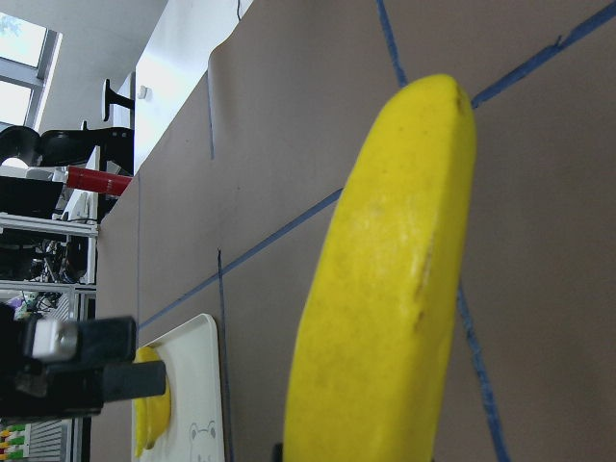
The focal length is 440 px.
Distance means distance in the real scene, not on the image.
Between the spot at pixel x=110, y=299 and the spot at pixel x=402, y=45, the distance is 104 cm.
The depth of the spot at pixel x=196, y=118 is 85 cm.
From the viewpoint of this photo, the spot at pixel x=146, y=228 is 101 cm away.
The distance from the camera to the spot at pixel x=373, y=22 is 47 cm.
The camera is separated from the spot at pixel x=344, y=268 by 12 cm.
